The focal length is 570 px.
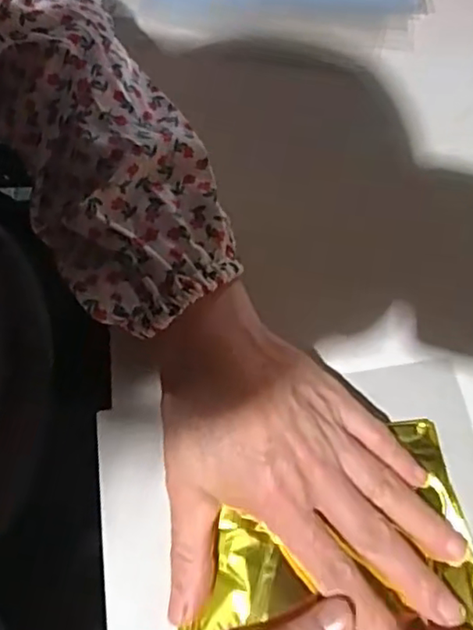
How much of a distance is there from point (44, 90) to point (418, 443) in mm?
266

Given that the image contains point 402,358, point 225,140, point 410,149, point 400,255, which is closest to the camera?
point 402,358

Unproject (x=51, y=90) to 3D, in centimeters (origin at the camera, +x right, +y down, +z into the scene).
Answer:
(-9.7, -11.8, 27.7)

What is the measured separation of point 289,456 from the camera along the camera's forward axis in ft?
0.936

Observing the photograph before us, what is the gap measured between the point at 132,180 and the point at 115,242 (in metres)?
0.032

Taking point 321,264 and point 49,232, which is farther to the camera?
point 321,264

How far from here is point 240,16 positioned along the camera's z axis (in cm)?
39.0

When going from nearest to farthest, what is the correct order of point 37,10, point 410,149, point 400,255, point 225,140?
point 37,10, point 410,149, point 225,140, point 400,255

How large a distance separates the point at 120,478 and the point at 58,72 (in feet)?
0.696

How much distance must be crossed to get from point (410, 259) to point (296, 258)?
0.096m

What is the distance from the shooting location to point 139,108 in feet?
0.964

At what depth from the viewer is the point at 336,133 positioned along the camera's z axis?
1.382 ft

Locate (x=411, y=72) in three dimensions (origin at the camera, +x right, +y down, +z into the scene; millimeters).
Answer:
(126, -175, 387)

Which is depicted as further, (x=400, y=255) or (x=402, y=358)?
(x=400, y=255)

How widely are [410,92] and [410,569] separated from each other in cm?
28.3

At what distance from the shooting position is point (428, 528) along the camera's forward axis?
30.4 centimetres

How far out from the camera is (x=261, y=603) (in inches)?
11.59

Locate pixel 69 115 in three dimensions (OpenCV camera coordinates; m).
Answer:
(-0.086, -0.103, 0.276)

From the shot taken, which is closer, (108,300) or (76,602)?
(108,300)

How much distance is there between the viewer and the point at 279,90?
39.2 centimetres

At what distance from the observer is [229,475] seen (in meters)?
0.285

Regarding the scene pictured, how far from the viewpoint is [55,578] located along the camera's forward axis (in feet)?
1.700

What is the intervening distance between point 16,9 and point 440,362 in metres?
0.296
